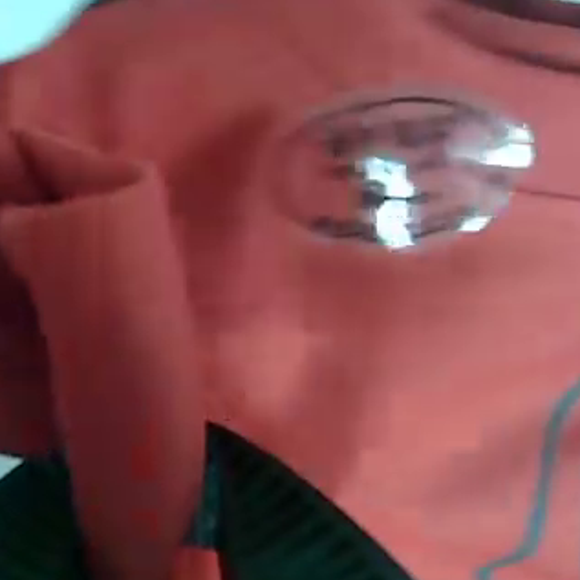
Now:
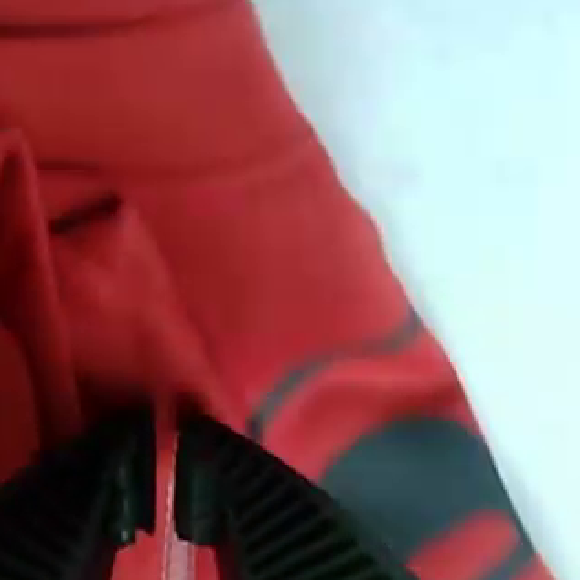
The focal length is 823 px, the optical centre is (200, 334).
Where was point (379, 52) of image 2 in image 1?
out of view
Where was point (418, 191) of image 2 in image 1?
out of view
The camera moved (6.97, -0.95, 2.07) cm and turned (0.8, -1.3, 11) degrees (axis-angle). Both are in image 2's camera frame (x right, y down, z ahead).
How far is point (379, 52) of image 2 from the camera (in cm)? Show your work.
Same point in image 1: out of view, so can't triangulate
Depth ≈ 13.6 cm
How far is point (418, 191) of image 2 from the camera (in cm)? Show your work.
Same point in image 1: out of view, so can't triangulate
Depth ≈ 14.2 cm
